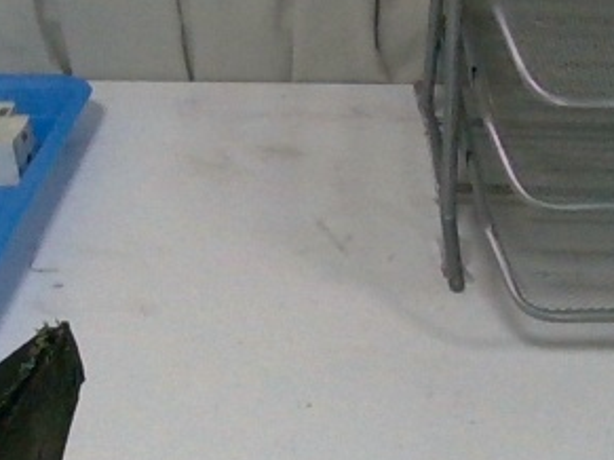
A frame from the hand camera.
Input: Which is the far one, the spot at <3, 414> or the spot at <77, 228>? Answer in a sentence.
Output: In terms of distance to the camera, between the spot at <3, 414> and the spot at <77, 228> the larger belongs to the spot at <77, 228>.
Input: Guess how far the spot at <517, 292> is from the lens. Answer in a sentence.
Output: By my estimate, the spot at <517, 292> is 469mm from the camera.
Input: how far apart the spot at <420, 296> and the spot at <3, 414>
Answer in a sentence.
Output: The actual distance between the spot at <420, 296> and the spot at <3, 414> is close to 437mm.
